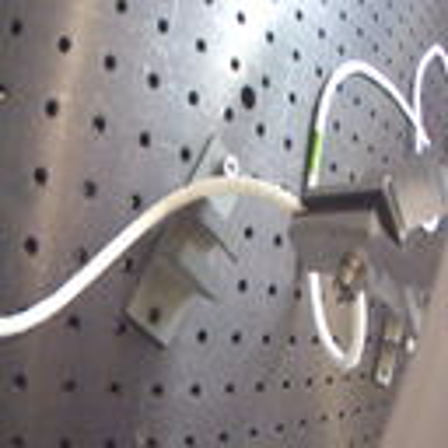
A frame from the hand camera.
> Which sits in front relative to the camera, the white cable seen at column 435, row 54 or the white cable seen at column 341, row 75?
the white cable seen at column 341, row 75
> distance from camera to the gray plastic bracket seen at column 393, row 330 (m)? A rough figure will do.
0.31 m
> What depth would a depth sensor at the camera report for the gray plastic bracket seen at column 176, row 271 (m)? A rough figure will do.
0.18 m
